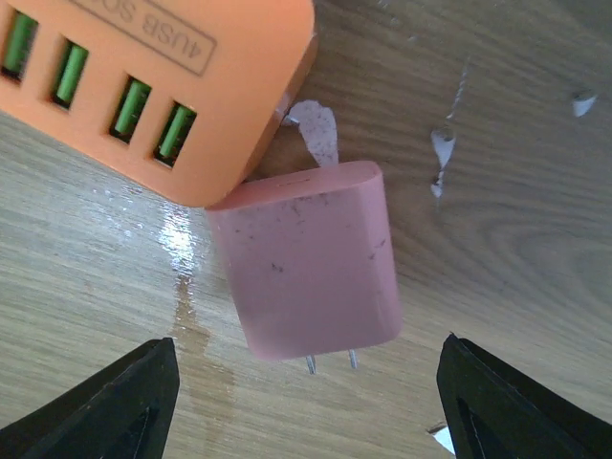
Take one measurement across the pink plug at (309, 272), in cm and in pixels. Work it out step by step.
True size ≈ 3.9 cm
Edge pixels: (230, 287), (392, 257)
Apparent size = √((392 - 230)² + (287 - 257)²) = 165 px
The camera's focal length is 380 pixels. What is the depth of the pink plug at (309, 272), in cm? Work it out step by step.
Distance from the camera = focal length × true size / apparent size = 380 × 3.9 / 165 = 9.0 cm
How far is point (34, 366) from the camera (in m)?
0.13
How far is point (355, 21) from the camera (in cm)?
9.2
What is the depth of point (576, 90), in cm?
9.6
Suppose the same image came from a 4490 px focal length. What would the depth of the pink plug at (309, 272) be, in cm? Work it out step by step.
Distance from the camera = focal length × true size / apparent size = 4490 × 3.9 / 165 = 106.1 cm
